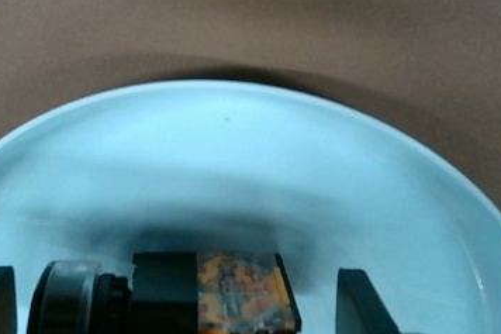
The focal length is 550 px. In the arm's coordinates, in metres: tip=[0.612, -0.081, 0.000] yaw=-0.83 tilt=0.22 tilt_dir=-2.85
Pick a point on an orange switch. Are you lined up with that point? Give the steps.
Orange switch: pixel (211, 326)
Spot straight below the gripper: (175, 298)
Gap right in the image ~ 0.013 m
Gap up in the image ~ 0.016 m, ignoring height (the point only appears below the landing spot because of the viewpoint)
Image right, in the arm's axes = (cos(yaw), sin(yaw)) = (cos(-0.83), sin(-0.83)) = (0.675, -0.738)
Image up, in the arm's axes = (-sin(yaw), cos(yaw)) = (0.738, 0.675)
Move = gap right * image right + gap up * image up = 0.013 * (0.675, -0.738) + 0.016 * (0.738, 0.675) = (0.021, 0.001) m
Target = tip + move = (0.612, -0.081) + (0.021, 0.001) = (0.633, -0.080) m
Length of the move = sqrt(0.021**2 + 0.001**2) = 0.021 m
Lined up (within 0.02 m)? 0.021 >= 0.02, so no
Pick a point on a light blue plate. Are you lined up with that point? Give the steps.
Light blue plate: pixel (220, 143)
Spot straight below the gripper: (175, 298)
Gap right in the image ~ 0.014 m
Gap up in the image ~ 0.052 m
Image right, in the arm's axes = (cos(yaw), sin(yaw)) = (cos(-0.83), sin(-0.83)) = (0.675, -0.738)
Image up, in the arm's axes = (-sin(yaw), cos(yaw)) = (0.738, 0.675)
Move = gap right * image right + gap up * image up = 0.014 * (0.675, -0.738) + 0.052 * (0.738, 0.675) = (0.048, 0.025) m
Target = tip + move = (0.612, -0.081) + (0.048, 0.025) = (0.660, -0.056) m
Length of the move = sqrt(0.048**2 + 0.025**2) = 0.054 m
Lined up (within 0.02 m)? 0.054 >= 0.02, so no
